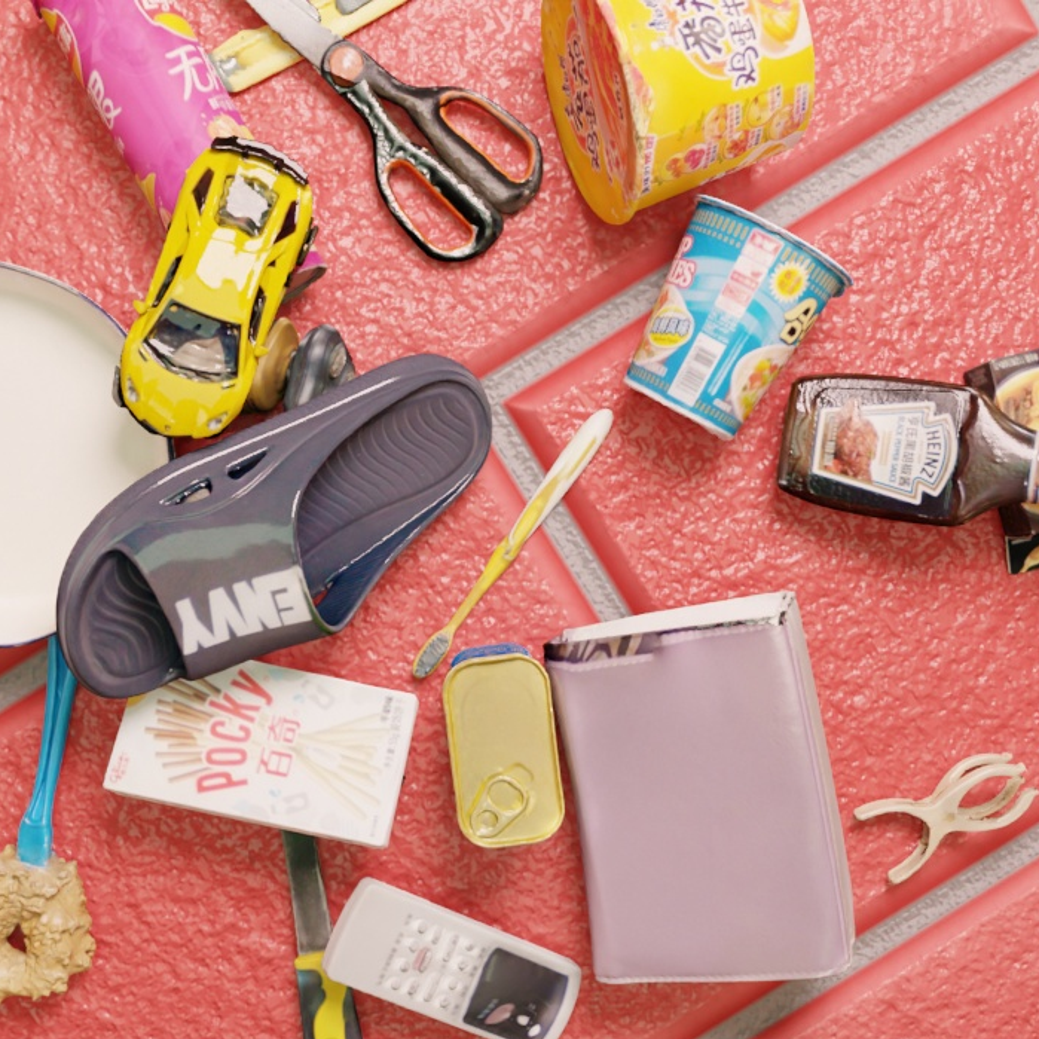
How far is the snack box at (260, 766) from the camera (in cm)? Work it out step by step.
Opposite edges: (121, 717), (403, 775)
True size across the view ≈ 15.8 cm
Size in pixels = sqrt((403 - 121)^2 + (775 - 717)^2) = 288 px
Focal length ≈ 1360 px
Depth = focal length * true size / size in pixels = 1360 * 15.8 / 288 = 74.6 cm
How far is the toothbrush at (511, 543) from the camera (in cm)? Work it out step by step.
Opposite edges: (611, 410), (413, 675)
True size across the view ≈ 19.1 cm
Size in pixels = sqrt((611 - 413)^2 + (675 - 410)^2) = 331 px
Depth = focal length * true size / size in pixels = 1360 * 19.1 / 331 = 78.5 cm
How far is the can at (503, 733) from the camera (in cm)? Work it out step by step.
Opposite edges: (490, 645), (516, 846)
True size across the view ≈ 11.3 cm
Size in pixels = sqrt((516 - 490)^2 + (846 - 645)^2) = 203 px
Depth = focal length * true size / size in pixels = 1360 * 11.3 / 203 = 75.7 cm
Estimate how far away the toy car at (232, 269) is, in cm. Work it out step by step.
Opposite edges: (270, 146), (170, 438)
True size across the view ≈ 15.5 cm
Size in pixels = sqrt((270 - 170)^2 + (438 - 146)^2) = 309 px
Depth = focal length * true size / size in pixels = 1360 * 15.5 / 309 = 68.2 cm
